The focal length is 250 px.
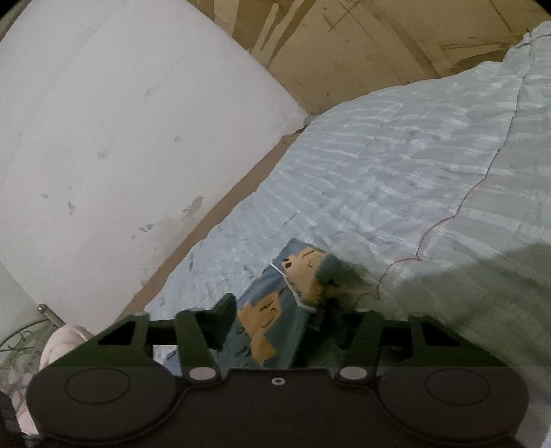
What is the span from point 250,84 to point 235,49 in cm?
22.7

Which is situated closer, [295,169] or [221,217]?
[295,169]

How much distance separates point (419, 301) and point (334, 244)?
3.89 inches

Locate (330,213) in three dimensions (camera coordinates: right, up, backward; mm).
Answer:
(50, 21, -240)

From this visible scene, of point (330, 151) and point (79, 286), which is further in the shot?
point (79, 286)

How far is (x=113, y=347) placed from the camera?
0.199 ft

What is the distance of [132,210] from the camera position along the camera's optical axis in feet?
4.113

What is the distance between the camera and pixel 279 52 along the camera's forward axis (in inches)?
33.86

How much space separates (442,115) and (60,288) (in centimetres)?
204.1

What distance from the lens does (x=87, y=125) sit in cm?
104.4

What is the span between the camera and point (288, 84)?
3.593 feet

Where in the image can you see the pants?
(271, 319)

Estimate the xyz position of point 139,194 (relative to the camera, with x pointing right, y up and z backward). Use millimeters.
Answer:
(-741, 222, -1235)

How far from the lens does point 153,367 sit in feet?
0.180

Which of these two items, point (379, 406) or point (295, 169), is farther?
point (295, 169)

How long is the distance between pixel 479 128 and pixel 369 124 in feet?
0.647

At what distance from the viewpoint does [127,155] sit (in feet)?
3.800

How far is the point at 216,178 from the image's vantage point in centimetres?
129.0

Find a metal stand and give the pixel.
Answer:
[25,340]
